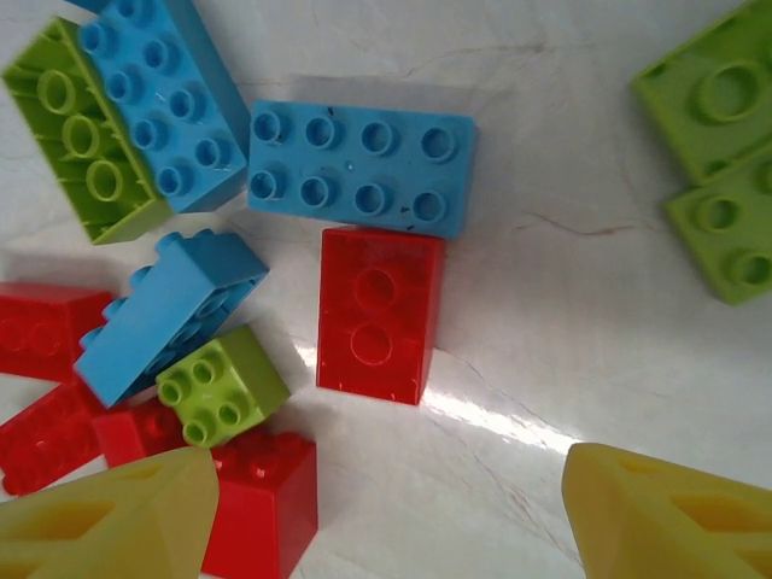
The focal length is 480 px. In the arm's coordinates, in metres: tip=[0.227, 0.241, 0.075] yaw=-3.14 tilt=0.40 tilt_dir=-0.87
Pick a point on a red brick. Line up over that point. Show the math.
Red brick: pixel (378, 315)
Where the gripper would land: (428, 389)
Offset right in the image ≈ -0.014 m
Offset up in the image ≈ 0.021 m
Image right, in the arm's axes = (cos(yaw), sin(yaw)) = (cos(-3.14), sin(-3.14)) = (-1.000, -0.002)
Image up, in the arm's axes = (-sin(yaw), cos(yaw)) = (0.002, -1.000)
Move = offset right × image right + offset up × image up = -0.014 × (-1.000, -0.002) + 0.021 × (0.002, -1.000) = (0.014, -0.021) m
New position = tip + move = (0.227, 0.241) + (0.014, -0.021) = (0.241, 0.220) m
Length of the move = √(0.014² + (-0.021)²) = 0.025 m
Lined up before moving (within 0.02 m)? 0.025 ≥ 0.02, so no
